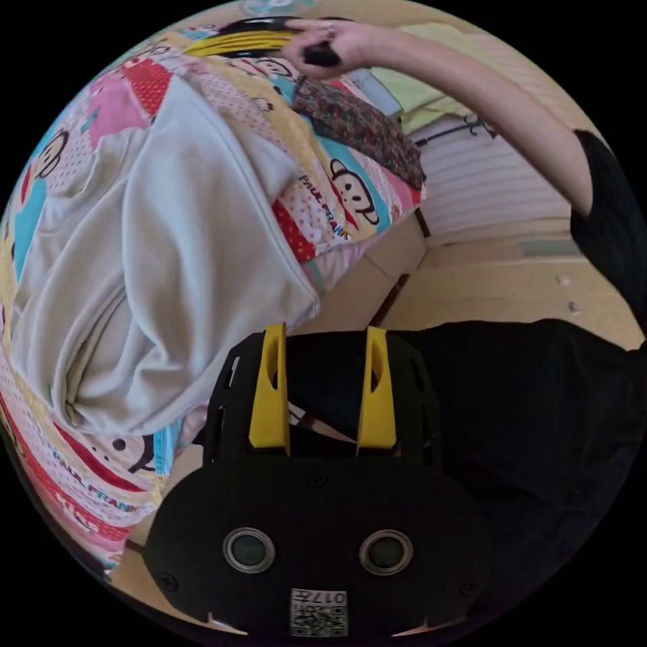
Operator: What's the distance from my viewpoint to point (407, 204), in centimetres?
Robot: ~50.9 centimetres
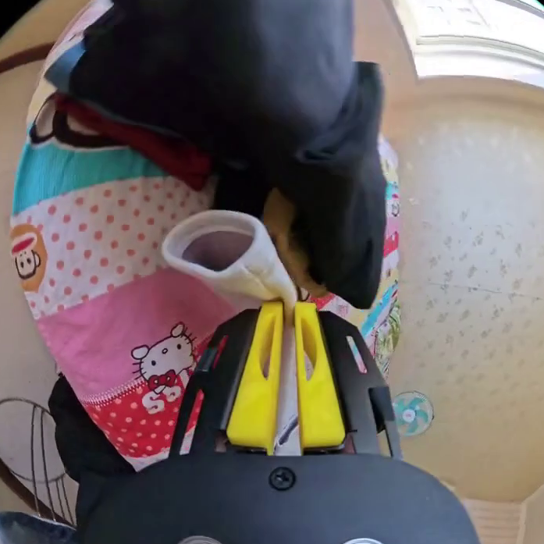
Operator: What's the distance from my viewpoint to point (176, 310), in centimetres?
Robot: ~26.7 centimetres
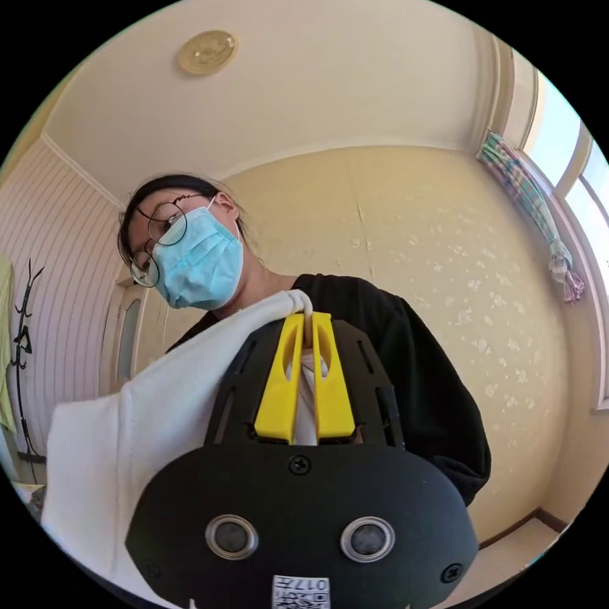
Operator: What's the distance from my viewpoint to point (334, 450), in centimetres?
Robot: ~4.7 centimetres
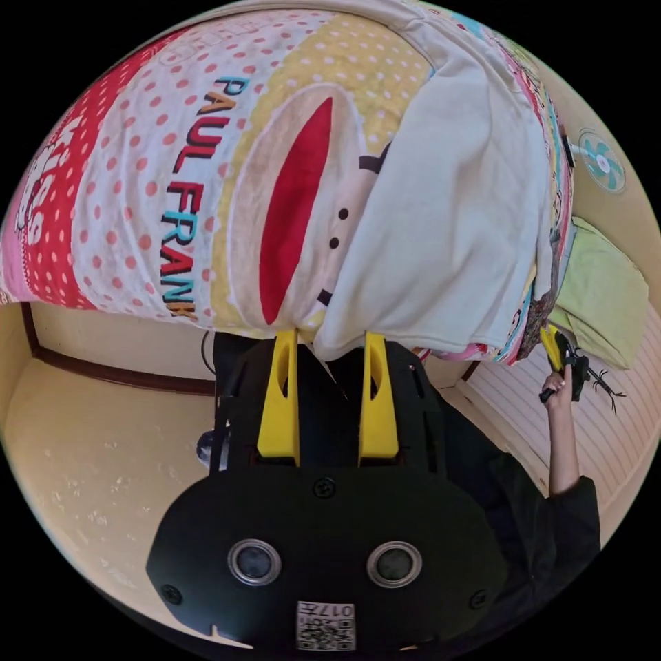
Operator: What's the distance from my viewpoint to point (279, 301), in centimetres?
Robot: ~13.0 centimetres
